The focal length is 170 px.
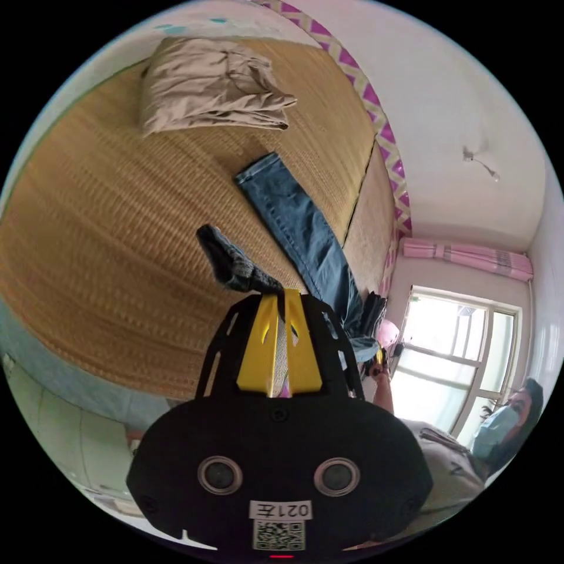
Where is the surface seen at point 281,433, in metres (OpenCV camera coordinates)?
(-0.001, 0.047, 0.041)

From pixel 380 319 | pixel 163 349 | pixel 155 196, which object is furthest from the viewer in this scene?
pixel 380 319

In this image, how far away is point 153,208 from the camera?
221 millimetres

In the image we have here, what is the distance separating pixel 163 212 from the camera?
23.6 centimetres

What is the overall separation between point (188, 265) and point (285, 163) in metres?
0.390

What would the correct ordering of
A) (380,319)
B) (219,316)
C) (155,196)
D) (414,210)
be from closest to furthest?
(155,196) → (219,316) → (380,319) → (414,210)

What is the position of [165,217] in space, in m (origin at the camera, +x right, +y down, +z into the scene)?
(-0.214, -0.127, 0.241)

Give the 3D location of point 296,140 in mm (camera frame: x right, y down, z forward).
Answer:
(43, -484, 417)

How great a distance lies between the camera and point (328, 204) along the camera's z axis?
583 millimetres

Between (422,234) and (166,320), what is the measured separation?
2.941 meters

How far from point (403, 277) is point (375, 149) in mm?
1643

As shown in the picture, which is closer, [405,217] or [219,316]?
[219,316]

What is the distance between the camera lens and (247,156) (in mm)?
322

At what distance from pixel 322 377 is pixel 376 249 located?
140.4cm

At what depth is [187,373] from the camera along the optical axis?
1.007 ft

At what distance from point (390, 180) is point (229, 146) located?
79.95 inches

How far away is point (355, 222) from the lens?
81.5cm

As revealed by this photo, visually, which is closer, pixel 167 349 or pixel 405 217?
pixel 167 349

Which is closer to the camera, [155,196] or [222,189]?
[155,196]

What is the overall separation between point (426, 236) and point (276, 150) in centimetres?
264.8

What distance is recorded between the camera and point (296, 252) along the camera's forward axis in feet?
1.592

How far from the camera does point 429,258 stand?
1.739m

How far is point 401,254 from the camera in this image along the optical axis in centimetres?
204.6
